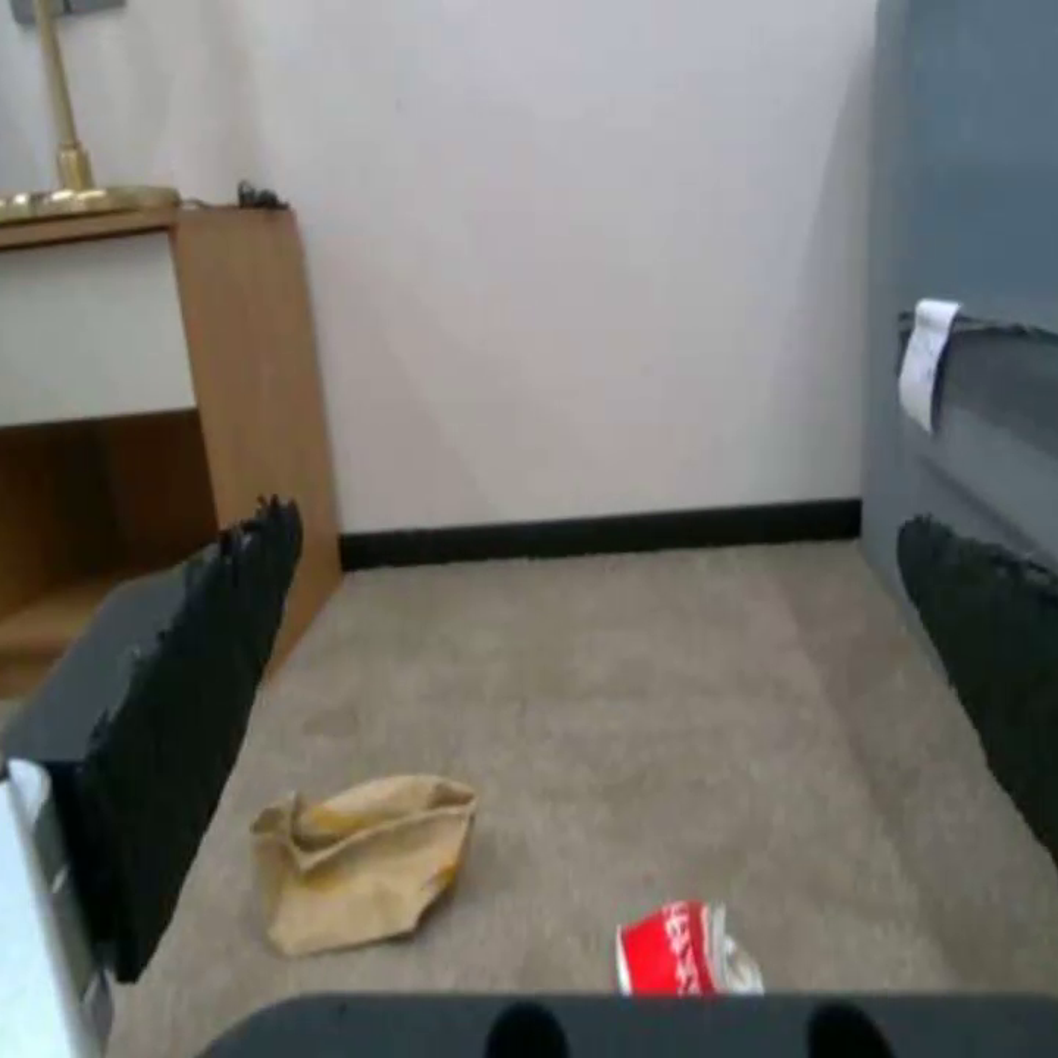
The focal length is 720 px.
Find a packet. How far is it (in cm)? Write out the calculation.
Location: (684, 947)
Endpoints: (616, 951), (742, 946)
Apparent size = sqrt((742 - 616)^2 + (951 - 946)^2) = 126 px
Physical size: about 8.9 cm
Distance from the camera = focal length * physical size / apparent size = 720 * 8.9 / 126 = 50.9 cm
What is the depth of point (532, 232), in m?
1.057
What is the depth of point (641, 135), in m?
1.007
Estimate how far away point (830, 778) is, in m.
0.667
